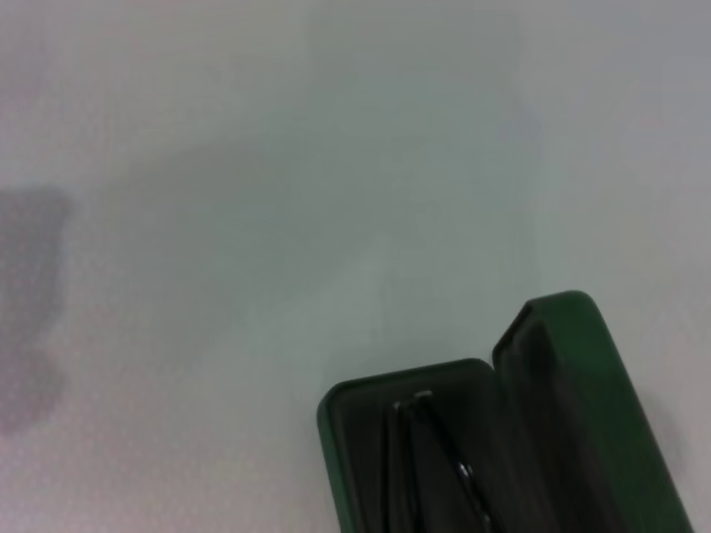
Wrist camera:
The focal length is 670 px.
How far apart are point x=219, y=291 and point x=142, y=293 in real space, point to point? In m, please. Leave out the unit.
0.028
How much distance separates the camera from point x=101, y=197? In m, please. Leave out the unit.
0.261
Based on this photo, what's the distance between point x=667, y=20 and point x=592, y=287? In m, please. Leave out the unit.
0.177
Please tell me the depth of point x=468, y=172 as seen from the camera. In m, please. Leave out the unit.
0.308
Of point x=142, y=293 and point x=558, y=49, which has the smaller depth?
point x=142, y=293
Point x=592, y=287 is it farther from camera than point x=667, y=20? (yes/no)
No.
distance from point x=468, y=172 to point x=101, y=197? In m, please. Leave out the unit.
0.157
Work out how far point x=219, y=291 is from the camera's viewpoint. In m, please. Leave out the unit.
0.258
